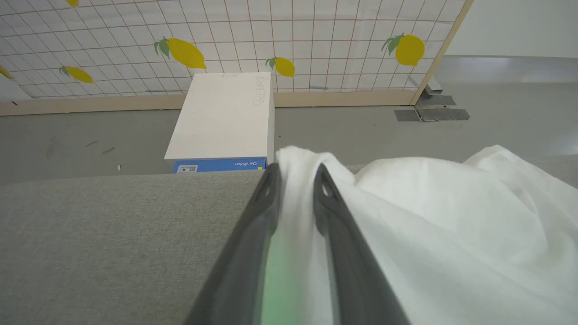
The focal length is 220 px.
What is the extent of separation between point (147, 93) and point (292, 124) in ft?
1.520

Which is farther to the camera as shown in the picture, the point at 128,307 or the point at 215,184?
the point at 215,184

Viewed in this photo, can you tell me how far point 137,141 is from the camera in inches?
26.89

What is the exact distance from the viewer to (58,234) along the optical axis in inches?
6.60

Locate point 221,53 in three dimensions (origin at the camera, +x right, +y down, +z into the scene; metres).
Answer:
(-0.174, -0.266, 0.585)

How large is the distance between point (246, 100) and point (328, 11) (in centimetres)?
28.5

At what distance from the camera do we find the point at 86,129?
2.349ft

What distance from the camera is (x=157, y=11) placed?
1.623 ft

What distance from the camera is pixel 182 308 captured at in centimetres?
13.6

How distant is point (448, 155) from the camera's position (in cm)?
63.9

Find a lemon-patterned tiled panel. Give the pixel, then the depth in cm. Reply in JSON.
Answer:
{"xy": [316, 36], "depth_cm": 55.3}

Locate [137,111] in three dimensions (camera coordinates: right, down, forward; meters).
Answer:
(-0.514, -0.144, 0.750)

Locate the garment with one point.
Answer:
(451, 217)

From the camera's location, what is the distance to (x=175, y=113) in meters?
0.744

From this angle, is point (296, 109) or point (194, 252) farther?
point (296, 109)

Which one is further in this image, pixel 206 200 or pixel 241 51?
pixel 241 51

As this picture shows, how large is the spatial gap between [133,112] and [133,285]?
0.772 m

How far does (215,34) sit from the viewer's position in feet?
1.781

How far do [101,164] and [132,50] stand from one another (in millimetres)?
343
